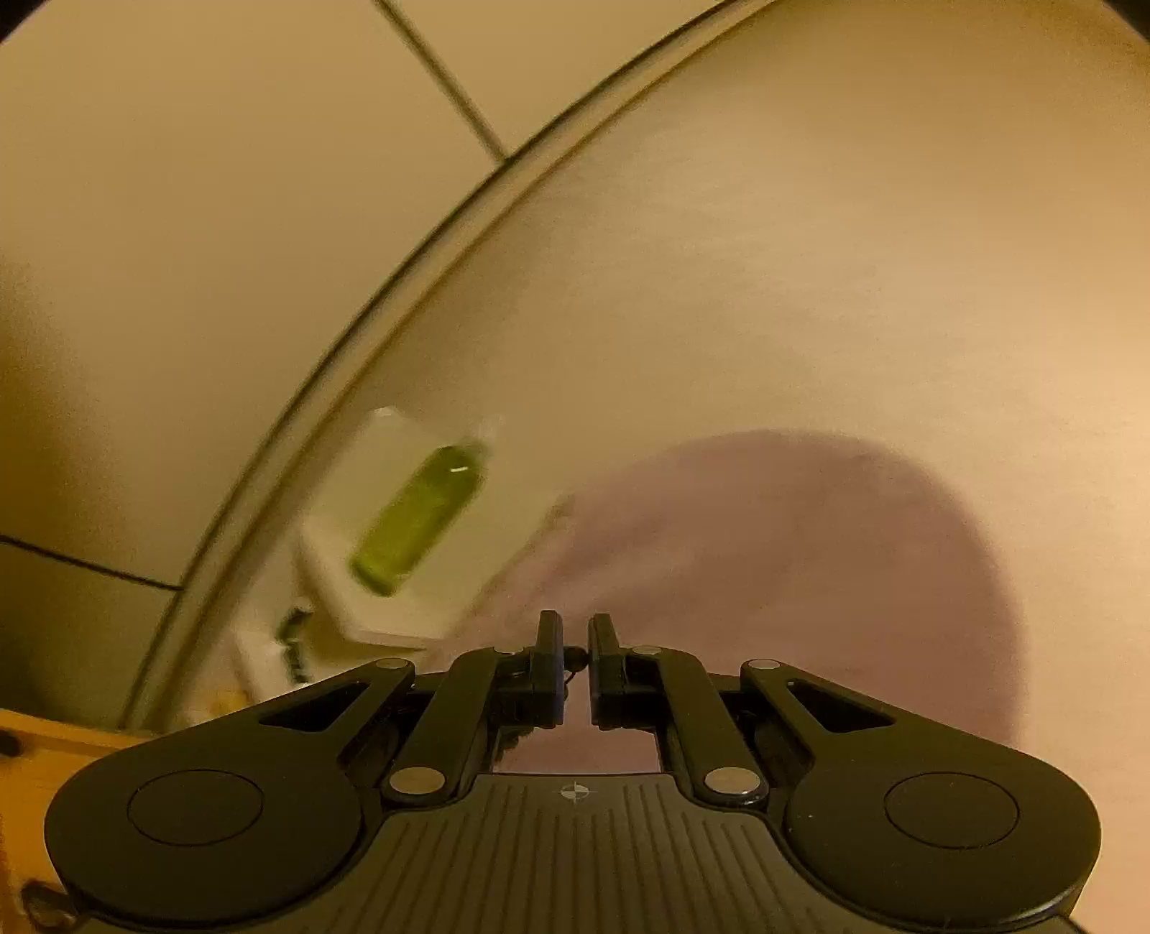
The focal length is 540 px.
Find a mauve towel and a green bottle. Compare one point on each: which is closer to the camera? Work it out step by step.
Mauve towel: at (791, 575), depth ≈ 33.4 cm
Green bottle: at (421, 518), depth ≈ 42.9 cm
Comparison: 33.4 < 42.9
Answer: mauve towel
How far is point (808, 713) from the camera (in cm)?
6.7
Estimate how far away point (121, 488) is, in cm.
42.1
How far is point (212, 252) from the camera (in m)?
0.377
